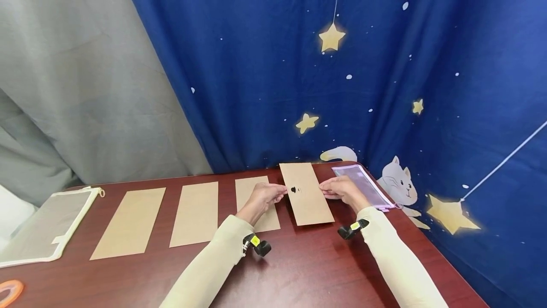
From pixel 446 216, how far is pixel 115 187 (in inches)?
35.29

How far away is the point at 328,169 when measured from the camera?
74.7 cm

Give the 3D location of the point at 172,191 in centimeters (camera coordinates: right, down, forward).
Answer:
(-32.4, 12.8, 61.7)

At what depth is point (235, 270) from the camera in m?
0.444

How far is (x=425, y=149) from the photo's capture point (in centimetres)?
48.3

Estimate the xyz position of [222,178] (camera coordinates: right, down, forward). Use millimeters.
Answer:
(-188, 91, 674)

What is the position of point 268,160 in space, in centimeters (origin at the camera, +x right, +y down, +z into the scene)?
(-3.6, 2.7, 69.0)

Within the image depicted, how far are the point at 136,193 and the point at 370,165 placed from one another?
0.778 metres

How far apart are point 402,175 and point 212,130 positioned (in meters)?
0.553

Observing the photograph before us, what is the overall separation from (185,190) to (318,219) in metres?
0.407

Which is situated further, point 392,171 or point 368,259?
point 392,171

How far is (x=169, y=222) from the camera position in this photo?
20.68 inches

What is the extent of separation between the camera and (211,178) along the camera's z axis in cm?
67.6

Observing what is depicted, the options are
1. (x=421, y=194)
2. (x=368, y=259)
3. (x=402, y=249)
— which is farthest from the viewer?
(x=421, y=194)

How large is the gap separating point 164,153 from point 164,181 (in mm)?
119

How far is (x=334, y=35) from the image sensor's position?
1.575 feet

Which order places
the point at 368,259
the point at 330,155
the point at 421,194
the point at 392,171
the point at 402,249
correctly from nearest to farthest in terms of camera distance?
the point at 402,249, the point at 368,259, the point at 421,194, the point at 392,171, the point at 330,155

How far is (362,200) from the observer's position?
18.41 inches

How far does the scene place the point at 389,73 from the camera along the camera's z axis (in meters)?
0.559

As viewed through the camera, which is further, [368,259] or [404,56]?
[404,56]

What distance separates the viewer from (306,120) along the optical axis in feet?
1.992

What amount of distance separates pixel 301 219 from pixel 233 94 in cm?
38.4
